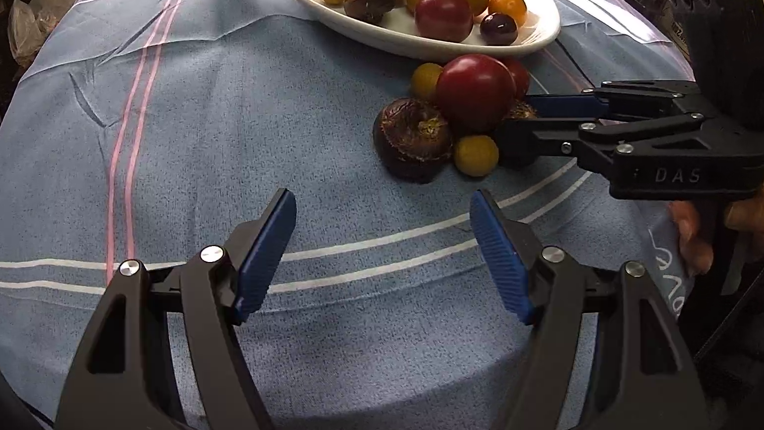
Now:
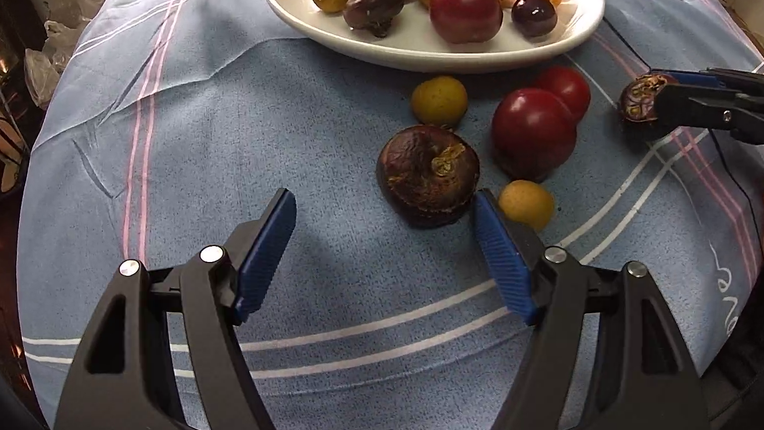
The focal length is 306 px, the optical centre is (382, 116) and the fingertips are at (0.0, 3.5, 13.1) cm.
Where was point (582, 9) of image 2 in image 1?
[539, 31]
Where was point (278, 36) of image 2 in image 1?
[286, 13]
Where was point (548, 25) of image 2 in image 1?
[509, 37]
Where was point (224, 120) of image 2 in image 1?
[228, 72]
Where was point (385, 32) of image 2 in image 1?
[378, 23]
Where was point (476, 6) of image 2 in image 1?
[453, 13]
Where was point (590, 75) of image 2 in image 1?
[541, 84]
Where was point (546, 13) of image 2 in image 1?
[509, 28]
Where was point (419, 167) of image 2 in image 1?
[407, 119]
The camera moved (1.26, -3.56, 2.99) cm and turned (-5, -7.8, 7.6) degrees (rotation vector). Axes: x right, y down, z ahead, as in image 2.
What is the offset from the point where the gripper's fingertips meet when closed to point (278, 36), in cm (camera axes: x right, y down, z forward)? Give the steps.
Same point in image 1: (286, 13)
Lens distortion: small
With the camera's turn undone = (286, 13) rotated by (5, 7.8, -7.6) degrees = (313, -2)
Shift in y = -2 - 36 = -38 px
Pixels from centre = -2 - 116 = -118 px
Depth = (focal length × move down - pixels from centre × move ahead) / shift = (306 × (-3.56) - (-118) × 2.99) / (-38) = (-1089.36 - (-352.82)) / (-38) = -736.54 / (-38) = 19.4 cm
Right of the camera ≈ -7.1 cm
Down from the camera ≈ -5.5 cm
From the fingertips = (right, down, depth) - fingertips = (-7.1, -5.5, 19.4) - (0.0, 3.5, 13.1) = (-7.1, -9.0, 6.3) cm
Between the fingers? no
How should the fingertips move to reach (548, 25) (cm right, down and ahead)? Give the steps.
Same point in image 1: (509, 37)
Lens distortion: significant, but it mostly cancels in the depth
With the camera's turn undone = (509, 37) rotated by (5, 7.8, -7.6) degrees = (551, -20)
Shift in y = -20 - 25 = -45 px
Pixels from centre = -20 - 116 = -136 px
Depth = (focal length × move down - pixels from centre × move ahead) / shift = (306 × (-3.56) - (-136) × 2.99) / (-45) = (-1089.36 - (-406.64)) / (-45) = -682.72 / (-45) = 15.2 cm
Right of the camera ≈ 9.6 cm
Down from the camera ≈ -5.3 cm
From the fingertips = (right, down, depth) - fingertips = (9.6, -5.3, 15.2) - (0.0, 3.5, 13.1) = (9.6, -8.8, 2.1) cm
Between the fingers? no
